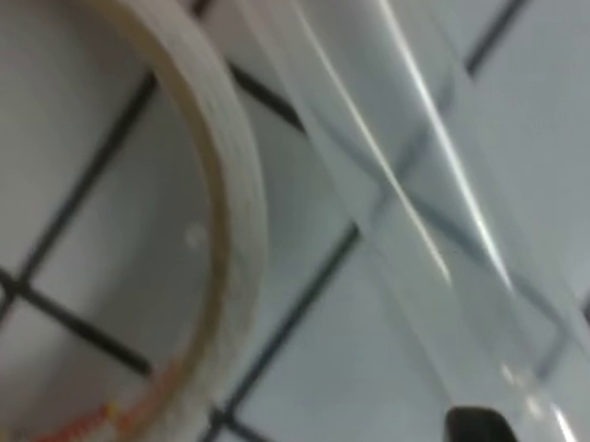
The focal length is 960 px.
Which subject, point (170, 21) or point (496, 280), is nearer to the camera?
point (170, 21)

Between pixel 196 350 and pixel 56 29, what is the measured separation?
55 millimetres

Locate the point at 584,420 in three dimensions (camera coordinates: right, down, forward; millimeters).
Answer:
(50, 34, 165)

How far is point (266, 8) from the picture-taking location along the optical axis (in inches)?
6.03

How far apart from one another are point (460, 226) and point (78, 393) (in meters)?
0.070

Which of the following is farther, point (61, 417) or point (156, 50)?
point (61, 417)

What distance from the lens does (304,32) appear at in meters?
0.154

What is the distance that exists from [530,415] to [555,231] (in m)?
0.032

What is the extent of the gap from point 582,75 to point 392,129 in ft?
0.105

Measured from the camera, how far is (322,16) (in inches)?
6.03

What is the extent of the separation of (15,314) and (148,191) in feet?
0.099

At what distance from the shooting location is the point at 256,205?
0.141 metres

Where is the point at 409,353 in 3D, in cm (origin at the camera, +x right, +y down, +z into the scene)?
(1.9, 2.3, 16.3)

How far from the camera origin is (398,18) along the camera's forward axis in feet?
0.503

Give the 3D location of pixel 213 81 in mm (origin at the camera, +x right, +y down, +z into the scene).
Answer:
(-12, -20, 139)

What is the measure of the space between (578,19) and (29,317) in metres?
0.101

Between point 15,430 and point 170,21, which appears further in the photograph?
point 15,430

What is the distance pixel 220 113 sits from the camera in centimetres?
13.9

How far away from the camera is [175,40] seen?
0.454ft

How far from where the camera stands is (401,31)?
15.4 cm

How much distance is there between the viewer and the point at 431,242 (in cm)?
16.0
